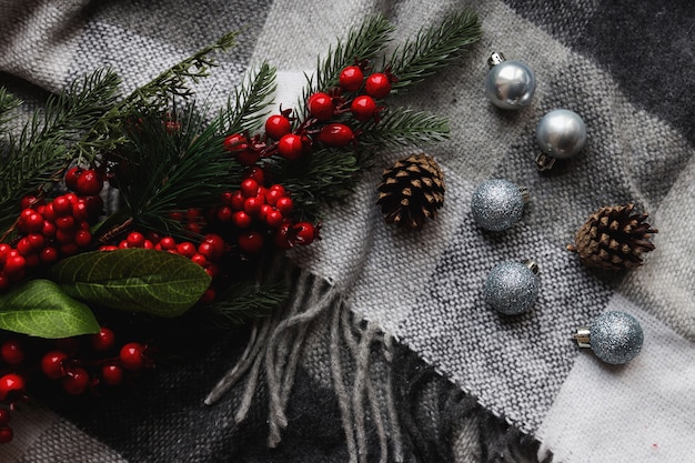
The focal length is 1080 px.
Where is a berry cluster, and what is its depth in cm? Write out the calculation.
Position in the image: (320, 120)
Opposite edges: (238, 158), (395, 80)
Size in the image = √((395 - 238)² + (158 - 80)²) = 175 px
Physical size ≈ 9.8 cm
Depth = focal length × physical size / size in the image = 1080 × 9.8 / 175 = 60.5 cm
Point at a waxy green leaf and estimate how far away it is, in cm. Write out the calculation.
Position in the image: (133, 280)
Opposite edges: (50, 273), (207, 287)
Size in the image = √((207 - 50)² + (287 - 273)²) = 158 px
Physical size ≈ 8.1 cm
Depth = focal length × physical size / size in the image = 1080 × 8.1 / 158 = 55.4 cm
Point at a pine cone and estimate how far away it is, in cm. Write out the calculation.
Position in the image: (614, 239)
Opposite edges: (568, 249), (655, 229)
Size in the image = √((655 - 568)² + (249 - 229)²) = 89 px
Physical size ≈ 5.1 cm
Depth = focal length × physical size / size in the image = 1080 × 5.1 / 89 = 61.9 cm
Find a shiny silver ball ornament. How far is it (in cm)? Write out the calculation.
Position in the image: (612, 338)
Opposite edges: (574, 335), (643, 339)
Size in the image = √((643 - 574)² + (339 - 335)²) = 69 px
Physical size ≈ 4.0 cm
Depth = focal length × physical size / size in the image = 1080 × 4.0 / 69 = 62.6 cm
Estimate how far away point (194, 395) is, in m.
0.644
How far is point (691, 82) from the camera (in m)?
0.641
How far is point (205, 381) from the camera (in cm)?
64.4
